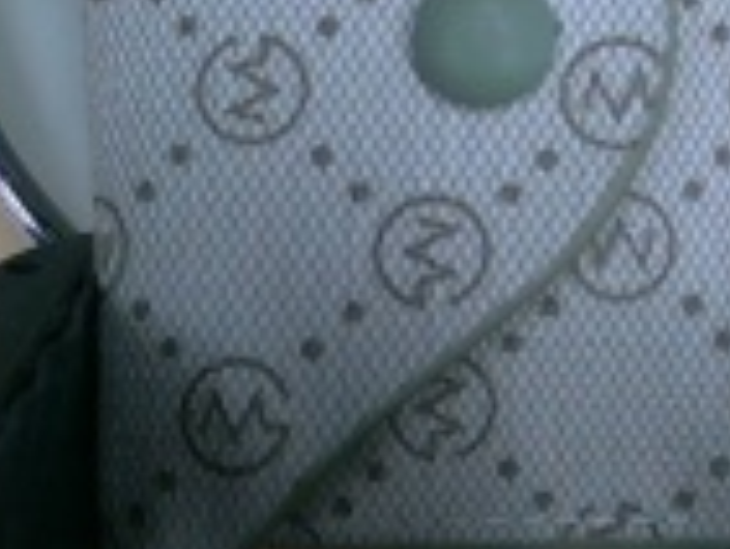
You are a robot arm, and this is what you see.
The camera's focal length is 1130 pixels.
### Depth estimate for the spot at pixel (370, 432), please. In centimeters, please.
8.5 cm.

### From this vantage point, how far off is the spot at pixel (209, 391)? In centimeters, please.
8.6 cm.

### distance the spot at pixel (380, 116) and the spot at pixel (421, 536)
In centimeters, please.
3.2 cm.

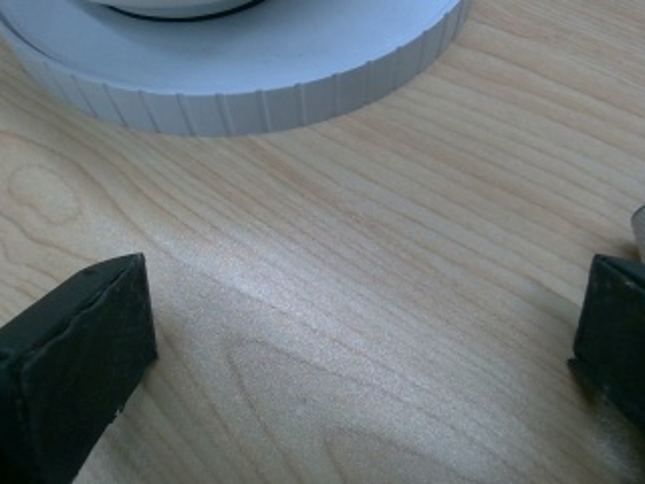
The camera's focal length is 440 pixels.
### Depth estimate for the spot at pixel (442, 83), please. In centimeters, please.
13.1 cm.

### From this vantage point, how far off is the spot at pixel (9, 53)? In centimeters, please.
13.8 cm.

### distance the spot at pixel (261, 164) and the spot at pixel (9, 53)
In centimeters, please.
9.4 cm.

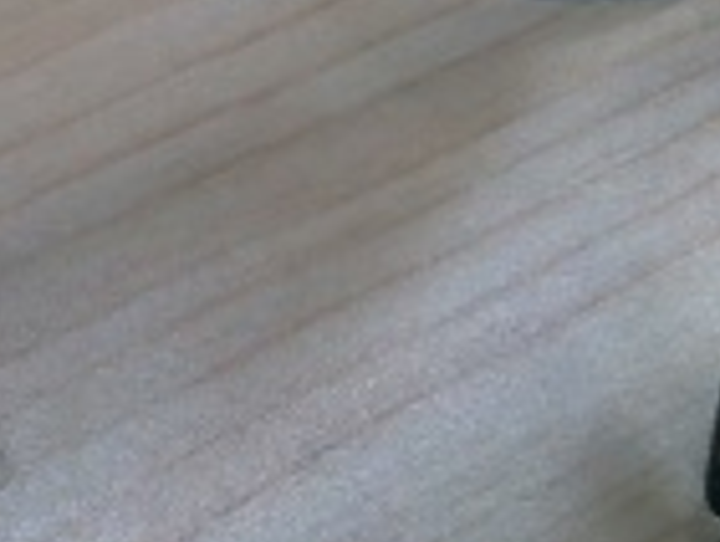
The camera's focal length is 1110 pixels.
### Depth estimate for the spot at pixel (518, 283), please. In centimeters, please.
11.7 cm.

### From this vantage point, how far off is the spot at pixel (482, 171)? In centimeters, please.
12.2 cm.

### distance the spot at pixel (518, 283) and the spot at pixel (426, 452)
In centimeters, please.
2.1 cm.

